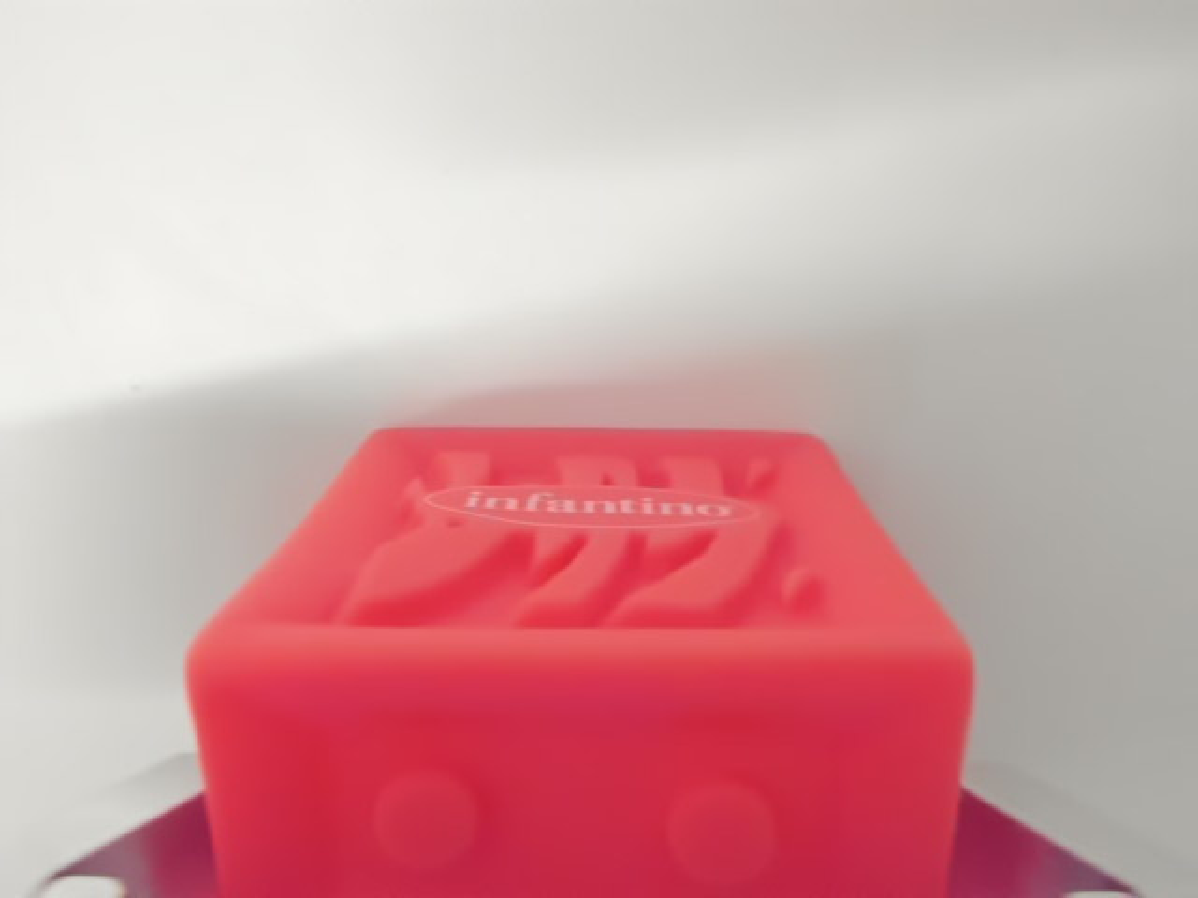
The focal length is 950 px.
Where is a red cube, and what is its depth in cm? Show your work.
Pixel: (538, 663)
Edge pixels: (189, 663), (970, 663)
Span in the image = 970 − 189 = 781 px
True span ≈ 5.7 cm
Distance = focal length × true span / span in the image = 950 × 5.7 / 781 = 6.9 cm
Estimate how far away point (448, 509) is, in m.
0.09
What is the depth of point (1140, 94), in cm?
10.1
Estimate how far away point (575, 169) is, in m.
0.10
